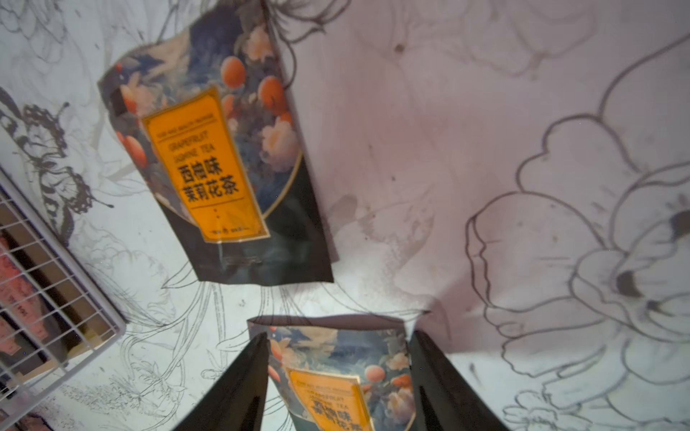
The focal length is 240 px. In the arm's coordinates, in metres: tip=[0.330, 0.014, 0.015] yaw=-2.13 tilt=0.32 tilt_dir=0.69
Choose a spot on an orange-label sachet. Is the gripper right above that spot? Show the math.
Orange-label sachet: at (336, 380)
Going straight down, the gripper lands at: (346, 332)
Offset right in the image ≈ -0.003 m
Offset up in the image ≈ -0.027 m
Image right, in the arm's axes = (cos(yaw), sin(yaw)) = (cos(-2.13), sin(-2.13)) = (-0.531, -0.848)
Image up, in the arm's axes = (-sin(yaw), cos(yaw)) = (0.848, -0.531)
Move = offset right × image right + offset up × image up = -0.003 × (-0.531, -0.848) + (-0.027) × (0.848, -0.531) = (-0.021, 0.017) m
Target = tip + move = (0.330, 0.014) + (-0.021, 0.017) = (0.309, 0.031) m
Distance to move = √((-0.021)² + 0.017²) = 0.027 m
Lined up (within 0.02 m)? 0.027 ≥ 0.02, so no
